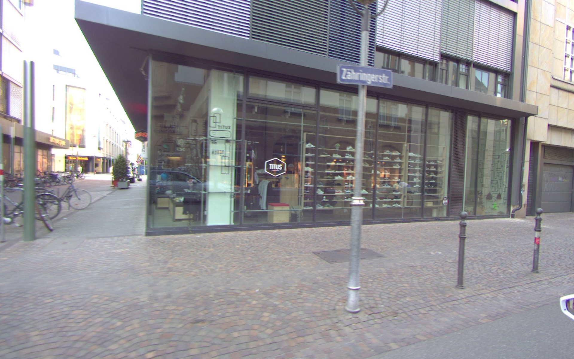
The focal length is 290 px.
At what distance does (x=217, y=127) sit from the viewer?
726 cm

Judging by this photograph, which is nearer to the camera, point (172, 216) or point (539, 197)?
point (172, 216)

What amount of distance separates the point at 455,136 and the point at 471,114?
1.62 m

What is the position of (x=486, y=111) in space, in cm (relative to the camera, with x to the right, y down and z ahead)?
(737, -252, 1101)

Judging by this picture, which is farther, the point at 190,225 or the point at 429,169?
the point at 429,169

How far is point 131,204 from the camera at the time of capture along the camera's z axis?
1091cm

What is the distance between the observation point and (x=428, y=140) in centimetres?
1101

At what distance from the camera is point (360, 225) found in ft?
26.9

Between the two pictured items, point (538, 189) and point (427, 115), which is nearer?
point (427, 115)

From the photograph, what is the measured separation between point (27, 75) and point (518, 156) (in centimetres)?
1533

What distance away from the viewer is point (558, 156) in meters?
14.6

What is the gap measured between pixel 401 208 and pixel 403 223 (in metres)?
2.82

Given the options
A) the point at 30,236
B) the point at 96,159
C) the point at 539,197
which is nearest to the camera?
the point at 30,236

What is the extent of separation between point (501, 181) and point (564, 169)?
618cm

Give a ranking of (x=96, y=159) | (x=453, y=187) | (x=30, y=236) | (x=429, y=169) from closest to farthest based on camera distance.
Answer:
(x=30, y=236)
(x=429, y=169)
(x=453, y=187)
(x=96, y=159)

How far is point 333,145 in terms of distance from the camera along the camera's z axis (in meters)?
16.5

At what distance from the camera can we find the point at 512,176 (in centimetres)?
1164

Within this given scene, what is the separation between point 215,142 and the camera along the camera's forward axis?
23.7 ft

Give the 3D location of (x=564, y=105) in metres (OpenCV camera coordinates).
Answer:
(12.60, -3.35, 13.45)

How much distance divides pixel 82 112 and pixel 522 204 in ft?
230

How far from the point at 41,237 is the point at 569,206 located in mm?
21483

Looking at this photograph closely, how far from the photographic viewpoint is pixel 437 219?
31.9 feet

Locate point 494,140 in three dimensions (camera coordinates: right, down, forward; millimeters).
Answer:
(8554, -1662, 12248)
